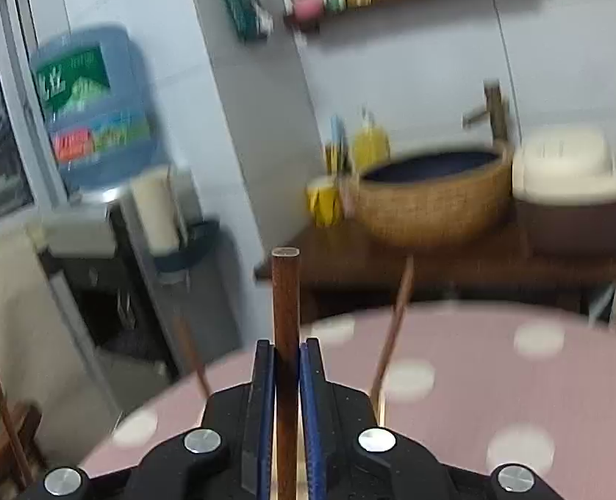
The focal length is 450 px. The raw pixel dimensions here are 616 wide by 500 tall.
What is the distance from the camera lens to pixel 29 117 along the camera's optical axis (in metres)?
1.049

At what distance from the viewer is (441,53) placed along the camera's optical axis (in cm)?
107.7

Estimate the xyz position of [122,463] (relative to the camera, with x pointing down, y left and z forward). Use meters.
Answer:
(0.278, 0.236, 0.502)

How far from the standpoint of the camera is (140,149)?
1.010 meters

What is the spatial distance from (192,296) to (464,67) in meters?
0.920

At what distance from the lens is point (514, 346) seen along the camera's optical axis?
0.551 meters

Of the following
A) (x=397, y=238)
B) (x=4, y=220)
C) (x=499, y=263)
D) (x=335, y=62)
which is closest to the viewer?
(x=499, y=263)

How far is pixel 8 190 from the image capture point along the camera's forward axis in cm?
103.9

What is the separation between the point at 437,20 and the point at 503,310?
0.803 metres

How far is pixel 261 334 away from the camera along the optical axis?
1238 millimetres

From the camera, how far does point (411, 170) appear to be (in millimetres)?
1100

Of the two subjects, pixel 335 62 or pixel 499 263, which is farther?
pixel 335 62

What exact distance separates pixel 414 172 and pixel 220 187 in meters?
0.479

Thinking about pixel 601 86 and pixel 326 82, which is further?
pixel 326 82

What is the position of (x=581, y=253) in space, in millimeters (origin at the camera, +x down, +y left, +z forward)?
(9, -471, 677)

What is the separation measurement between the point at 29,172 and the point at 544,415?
1.271 meters

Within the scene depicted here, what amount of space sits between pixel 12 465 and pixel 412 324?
669mm

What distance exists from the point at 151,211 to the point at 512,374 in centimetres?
75.2

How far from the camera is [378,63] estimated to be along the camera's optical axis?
1.168m

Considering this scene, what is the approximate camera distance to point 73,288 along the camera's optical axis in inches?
43.20

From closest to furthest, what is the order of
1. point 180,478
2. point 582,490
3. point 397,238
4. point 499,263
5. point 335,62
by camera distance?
point 180,478 < point 582,490 < point 499,263 < point 397,238 < point 335,62

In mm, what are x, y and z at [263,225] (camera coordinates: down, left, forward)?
(-60, 109, 1109)

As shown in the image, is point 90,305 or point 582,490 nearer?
point 582,490
